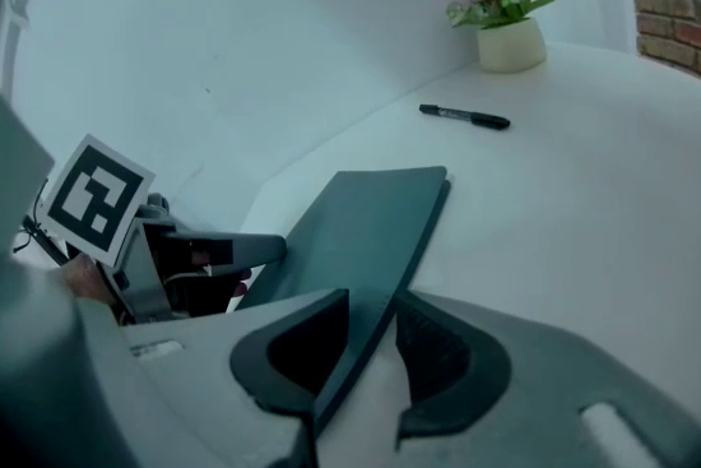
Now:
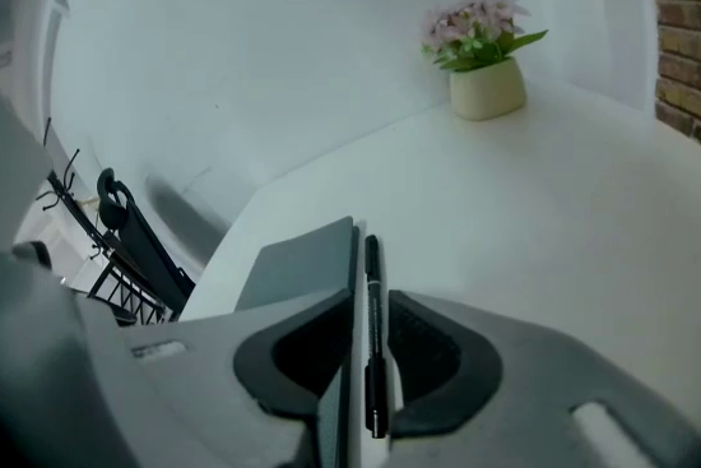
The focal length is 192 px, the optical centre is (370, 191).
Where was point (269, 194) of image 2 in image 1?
[280, 184]
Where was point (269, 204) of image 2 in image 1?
[287, 192]
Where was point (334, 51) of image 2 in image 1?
[349, 16]
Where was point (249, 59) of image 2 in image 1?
[247, 29]
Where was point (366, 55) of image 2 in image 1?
[383, 20]
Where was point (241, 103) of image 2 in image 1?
[237, 82]
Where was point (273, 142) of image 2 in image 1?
[277, 124]
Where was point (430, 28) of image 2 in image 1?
out of view
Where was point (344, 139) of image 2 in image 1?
[361, 112]
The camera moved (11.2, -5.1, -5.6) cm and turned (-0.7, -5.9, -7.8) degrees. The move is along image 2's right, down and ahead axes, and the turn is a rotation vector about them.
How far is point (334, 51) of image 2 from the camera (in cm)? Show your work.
Match in image 1: (349, 16)
Lens distortion: too large to triangulate
Estimated depth: about 35.2 cm
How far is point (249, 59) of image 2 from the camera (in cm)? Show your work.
Match in image 1: (247, 29)
Lens distortion: too large to triangulate
Estimated depth: about 35.3 cm
